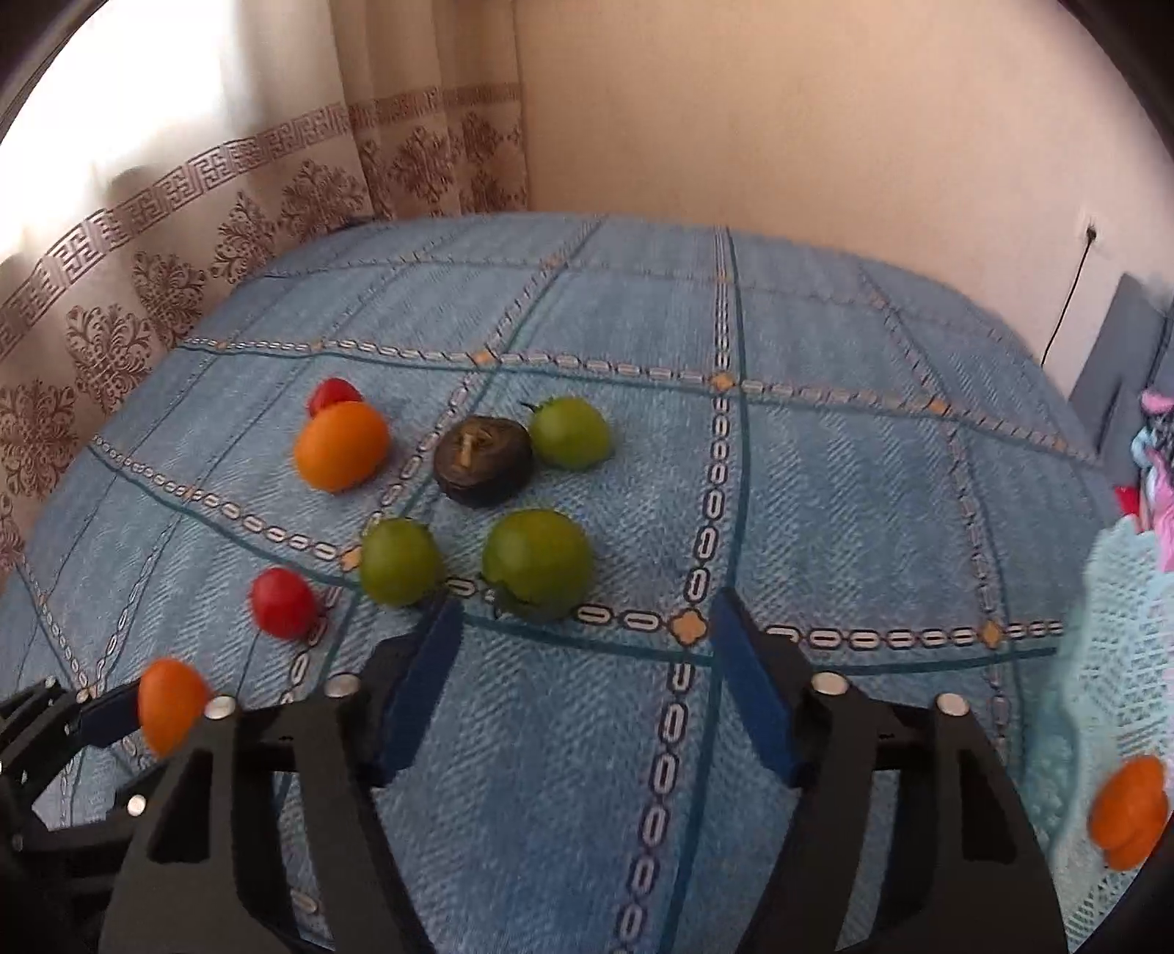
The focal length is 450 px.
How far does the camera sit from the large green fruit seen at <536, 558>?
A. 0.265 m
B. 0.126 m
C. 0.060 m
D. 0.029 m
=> B
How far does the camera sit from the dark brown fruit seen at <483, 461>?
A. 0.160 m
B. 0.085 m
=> A
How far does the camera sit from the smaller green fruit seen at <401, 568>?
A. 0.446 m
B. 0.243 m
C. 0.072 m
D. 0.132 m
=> D
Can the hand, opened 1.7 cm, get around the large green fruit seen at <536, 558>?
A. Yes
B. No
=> B
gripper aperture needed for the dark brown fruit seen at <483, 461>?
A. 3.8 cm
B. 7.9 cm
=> A
